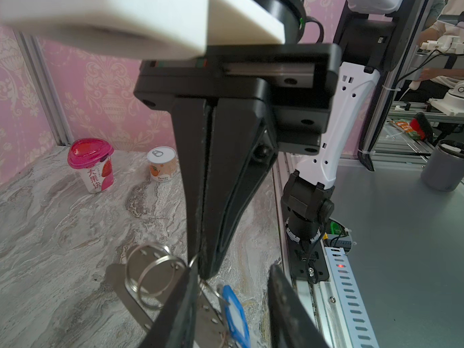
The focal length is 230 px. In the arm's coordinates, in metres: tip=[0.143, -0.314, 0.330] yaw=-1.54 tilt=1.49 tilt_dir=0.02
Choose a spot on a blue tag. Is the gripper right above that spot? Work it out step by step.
Blue tag: pixel (240, 332)
Going straight down, the gripper lands at: (228, 313)
Gap right in the picture ~ 0.006 m
Gap up in the picture ~ -0.005 m
Picture right, in the arm's axes = (cos(yaw), sin(yaw)) = (cos(-1.54), sin(-1.54)) = (0.031, -1.000)
Picture up, in the arm's axes = (-sin(yaw), cos(yaw)) = (1.000, 0.031)
Move = gap right * picture right + gap up * picture up = 0.006 * (0.031, -1.000) + (-0.005) * (1.000, 0.031) = (-0.005, -0.006) m
Target = tip + move = (0.143, -0.314) + (-0.005, -0.006) = (0.138, -0.320) m
Distance to move = sqrt((-0.005)**2 + (-0.006)**2) = 0.008 m
Lined up (within 0.02 m)? 0.008 < 0.02, so yes
